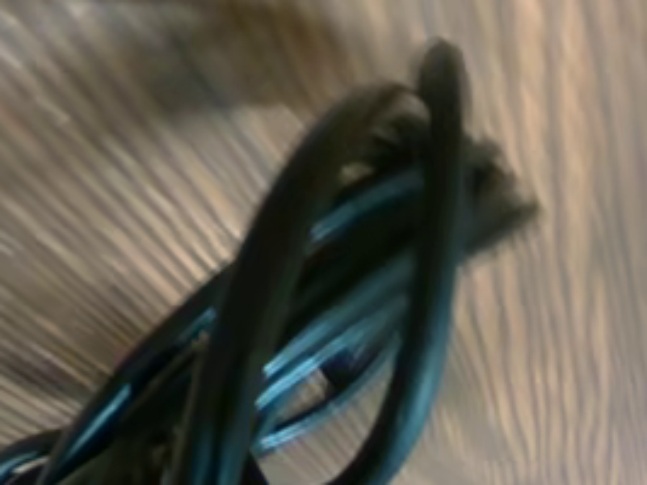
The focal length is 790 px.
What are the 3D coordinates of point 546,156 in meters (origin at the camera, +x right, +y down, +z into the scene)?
(0.055, -0.022, 0.211)

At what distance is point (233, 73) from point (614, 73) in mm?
106

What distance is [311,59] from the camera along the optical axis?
14.5 cm

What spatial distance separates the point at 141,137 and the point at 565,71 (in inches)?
4.10

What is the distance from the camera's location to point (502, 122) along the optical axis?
19.1 cm

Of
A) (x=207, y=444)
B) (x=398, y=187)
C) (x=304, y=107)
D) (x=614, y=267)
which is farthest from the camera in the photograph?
(x=614, y=267)

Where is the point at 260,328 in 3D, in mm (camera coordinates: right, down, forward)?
(-6, 8, 78)

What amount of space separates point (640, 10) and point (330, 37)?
0.084 meters

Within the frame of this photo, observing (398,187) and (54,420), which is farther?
(54,420)

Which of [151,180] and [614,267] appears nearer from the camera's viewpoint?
[151,180]

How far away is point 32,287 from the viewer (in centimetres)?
14.7

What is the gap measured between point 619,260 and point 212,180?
0.175 metres

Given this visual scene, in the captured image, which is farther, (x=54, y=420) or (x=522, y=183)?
(x=522, y=183)

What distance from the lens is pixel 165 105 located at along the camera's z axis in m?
0.134

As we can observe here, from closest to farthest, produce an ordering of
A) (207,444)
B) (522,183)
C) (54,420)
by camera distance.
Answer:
(207,444), (54,420), (522,183)

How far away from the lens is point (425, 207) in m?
0.103

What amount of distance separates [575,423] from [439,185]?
0.311m

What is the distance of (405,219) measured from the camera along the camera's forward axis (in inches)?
4.23

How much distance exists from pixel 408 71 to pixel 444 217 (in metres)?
0.068

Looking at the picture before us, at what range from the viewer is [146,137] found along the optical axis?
136mm

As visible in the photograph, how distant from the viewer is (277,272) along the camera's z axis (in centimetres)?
8.2

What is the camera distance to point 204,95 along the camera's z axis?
5.40 inches

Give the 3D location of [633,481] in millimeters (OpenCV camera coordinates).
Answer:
(186, 146, 527)
